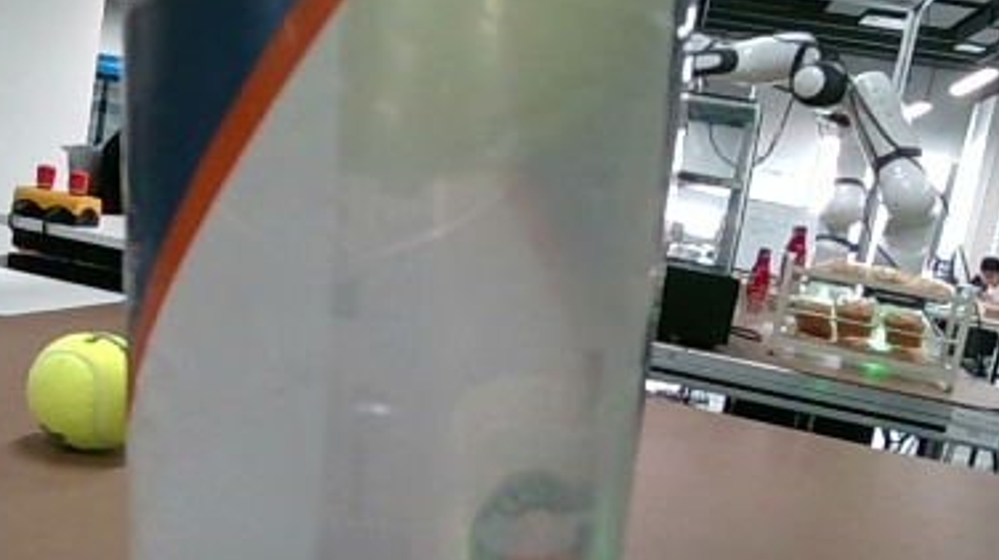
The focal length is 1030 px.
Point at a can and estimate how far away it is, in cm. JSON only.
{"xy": [413, 1], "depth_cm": 9.1}
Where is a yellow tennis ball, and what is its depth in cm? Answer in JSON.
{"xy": [75, 380], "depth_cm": 55.3}
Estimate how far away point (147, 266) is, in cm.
10.5
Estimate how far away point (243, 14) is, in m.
0.094
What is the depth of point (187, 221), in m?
0.100
